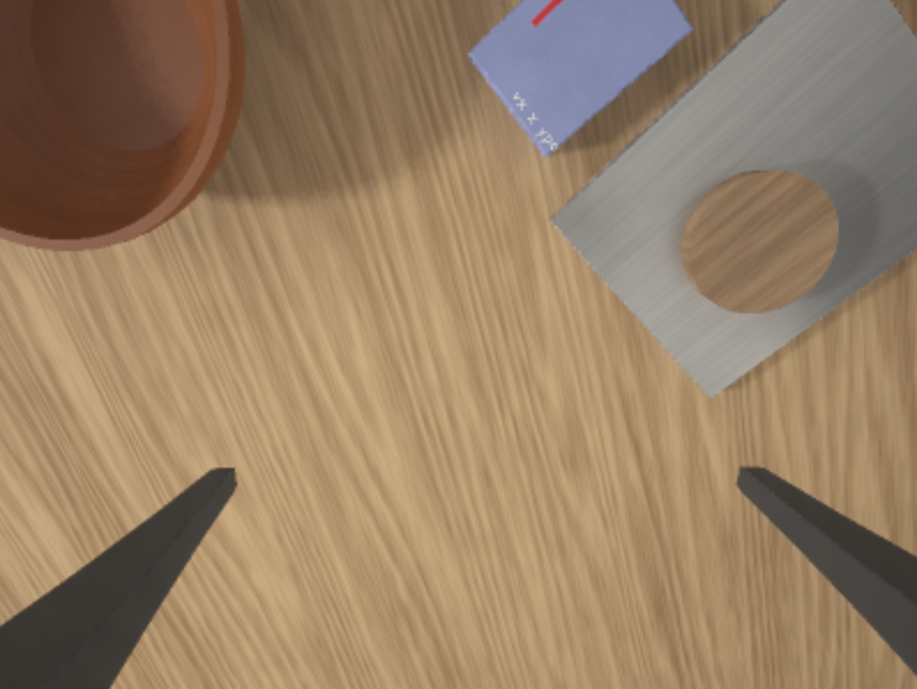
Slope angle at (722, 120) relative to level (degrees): 0°
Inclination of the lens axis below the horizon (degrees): 72°
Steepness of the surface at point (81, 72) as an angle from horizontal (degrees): 0°
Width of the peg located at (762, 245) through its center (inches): 1.9 inches
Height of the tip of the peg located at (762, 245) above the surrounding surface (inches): 0.4 inches
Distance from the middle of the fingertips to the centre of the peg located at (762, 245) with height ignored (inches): 3.8 inches
